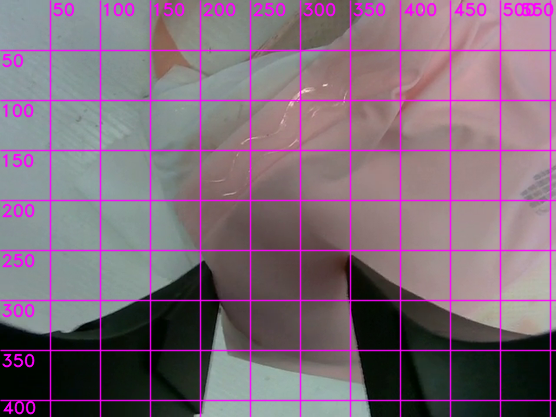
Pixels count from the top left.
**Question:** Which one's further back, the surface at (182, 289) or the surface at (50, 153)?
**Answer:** The surface at (50, 153)

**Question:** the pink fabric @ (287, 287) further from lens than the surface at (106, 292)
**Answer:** Nope

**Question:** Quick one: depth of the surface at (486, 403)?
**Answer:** 51 mm

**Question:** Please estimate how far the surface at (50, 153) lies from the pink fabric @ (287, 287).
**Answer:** 142 mm

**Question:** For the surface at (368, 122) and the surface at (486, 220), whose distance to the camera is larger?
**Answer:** The surface at (486, 220)

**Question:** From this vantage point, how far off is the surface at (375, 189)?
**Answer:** 129 mm

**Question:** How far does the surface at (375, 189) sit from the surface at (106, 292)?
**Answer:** 164 mm

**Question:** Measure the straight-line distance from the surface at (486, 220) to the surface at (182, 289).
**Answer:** 125 mm

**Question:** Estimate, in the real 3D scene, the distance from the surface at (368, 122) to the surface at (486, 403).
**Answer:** 88 mm

